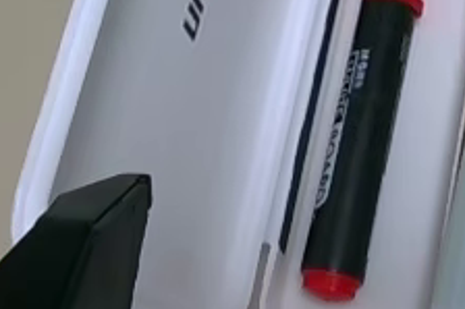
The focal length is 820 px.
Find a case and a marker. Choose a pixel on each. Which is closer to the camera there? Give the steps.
Case: at (212, 17), depth ~ 21.8 cm
Marker: at (393, 7), depth ~ 25.1 cm
Depths: 21.8 < 25.1
Closer: case
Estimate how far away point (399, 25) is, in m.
0.250
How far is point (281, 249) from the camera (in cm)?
24.1
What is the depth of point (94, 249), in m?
0.099
